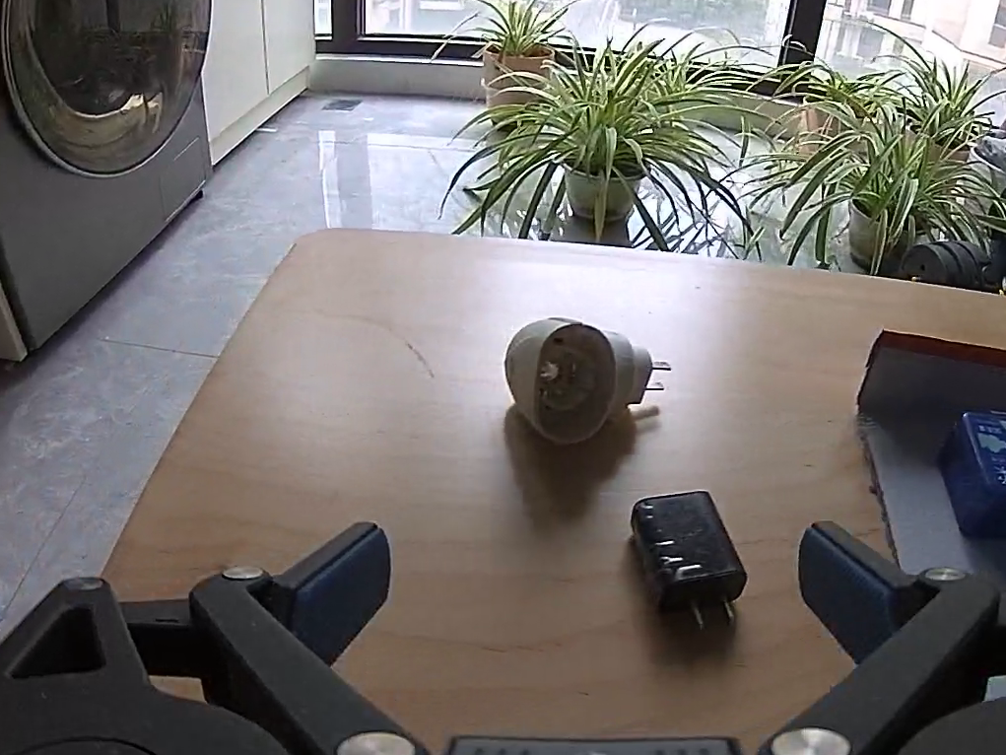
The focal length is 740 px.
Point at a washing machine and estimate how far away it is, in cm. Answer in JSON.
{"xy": [79, 87], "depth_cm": 77.9}
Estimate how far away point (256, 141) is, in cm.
149.5
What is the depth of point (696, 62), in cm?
175.9
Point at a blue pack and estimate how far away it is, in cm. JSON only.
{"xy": [995, 481], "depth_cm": 29.4}
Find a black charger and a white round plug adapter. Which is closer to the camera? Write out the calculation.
Black charger: at (687, 550), depth ≈ 27.1 cm
White round plug adapter: at (569, 380), depth ≈ 31.5 cm
Comparison: 27.1 < 31.5
Closer: black charger
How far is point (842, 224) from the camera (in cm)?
123.6
